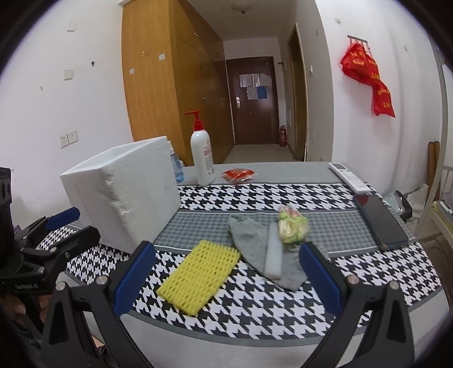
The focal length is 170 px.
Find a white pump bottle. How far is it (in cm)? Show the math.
Pixel: (201, 156)
Edges: (194, 110), (208, 185)
Apparent size = √((208 − 194)² + (185 − 110)²) = 76 px
True size ≈ 19.9 cm
Distance = focal length × true size / apparent size = 170 × 19.9 / 76 = 44.5 cm
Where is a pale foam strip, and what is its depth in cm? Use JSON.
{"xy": [273, 254], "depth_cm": 22.1}
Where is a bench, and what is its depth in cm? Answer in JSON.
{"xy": [255, 328], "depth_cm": 14.3}
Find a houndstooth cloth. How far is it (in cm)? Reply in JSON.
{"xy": [255, 300], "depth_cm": 17.5}
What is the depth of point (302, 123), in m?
2.388
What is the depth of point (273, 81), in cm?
306.9
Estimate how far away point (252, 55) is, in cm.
284.7
